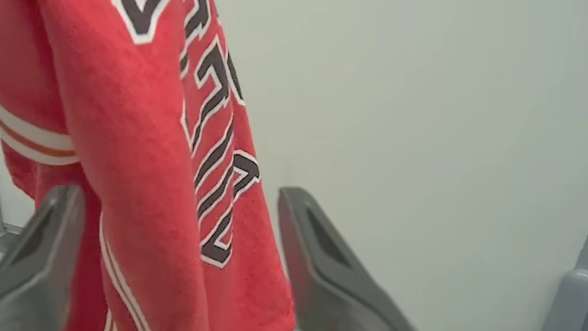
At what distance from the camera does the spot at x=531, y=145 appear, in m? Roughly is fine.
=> ~0.65 metres
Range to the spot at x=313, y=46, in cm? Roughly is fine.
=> ~64 centimetres
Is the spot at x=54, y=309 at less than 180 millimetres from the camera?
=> yes
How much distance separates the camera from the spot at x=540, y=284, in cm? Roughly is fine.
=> ~71 centimetres
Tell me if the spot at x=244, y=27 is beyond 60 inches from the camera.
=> no
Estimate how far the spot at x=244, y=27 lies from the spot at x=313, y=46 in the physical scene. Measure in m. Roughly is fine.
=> ~0.09 metres
